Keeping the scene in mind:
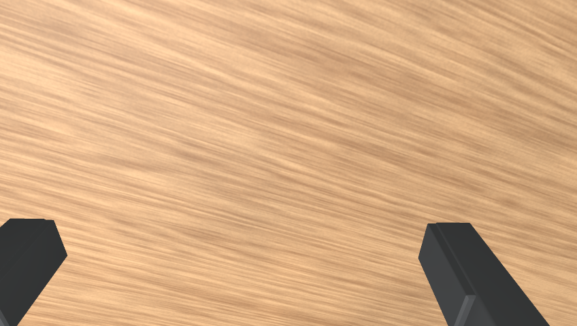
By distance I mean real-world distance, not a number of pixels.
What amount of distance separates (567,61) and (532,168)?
3.6cm

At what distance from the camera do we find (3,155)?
0.115 meters

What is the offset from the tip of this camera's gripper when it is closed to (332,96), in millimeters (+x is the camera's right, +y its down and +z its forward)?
(25, -41, 9)

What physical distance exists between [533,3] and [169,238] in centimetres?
13.7

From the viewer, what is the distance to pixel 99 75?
0.336 feet

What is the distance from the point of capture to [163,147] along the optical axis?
4.53 inches

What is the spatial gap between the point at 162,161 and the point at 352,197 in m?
0.066

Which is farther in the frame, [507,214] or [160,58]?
[507,214]

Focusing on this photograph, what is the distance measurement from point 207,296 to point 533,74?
143 millimetres

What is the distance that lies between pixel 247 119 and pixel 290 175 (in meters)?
0.025

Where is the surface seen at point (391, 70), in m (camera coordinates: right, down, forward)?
(0.030, -0.027, 0.104)

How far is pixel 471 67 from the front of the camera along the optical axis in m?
0.104

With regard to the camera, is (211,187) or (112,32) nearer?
(112,32)

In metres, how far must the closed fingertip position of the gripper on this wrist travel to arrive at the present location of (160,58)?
0.055

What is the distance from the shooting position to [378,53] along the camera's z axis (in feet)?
0.332

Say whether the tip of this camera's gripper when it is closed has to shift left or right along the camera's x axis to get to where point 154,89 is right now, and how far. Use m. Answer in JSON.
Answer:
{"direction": "left", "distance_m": 0.027}

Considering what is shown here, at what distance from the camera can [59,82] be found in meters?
0.103

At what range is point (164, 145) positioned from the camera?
11.5 cm

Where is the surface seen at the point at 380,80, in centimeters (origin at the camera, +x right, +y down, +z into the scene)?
(2.7, -2.4, 10.5)

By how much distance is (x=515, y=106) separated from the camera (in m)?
0.110

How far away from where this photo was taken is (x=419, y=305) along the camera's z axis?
15.9 centimetres

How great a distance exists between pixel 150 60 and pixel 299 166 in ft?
0.181

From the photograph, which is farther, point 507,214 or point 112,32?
point 507,214

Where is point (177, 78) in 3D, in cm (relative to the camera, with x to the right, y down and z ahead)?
(-3.2, -2.4, 10.3)
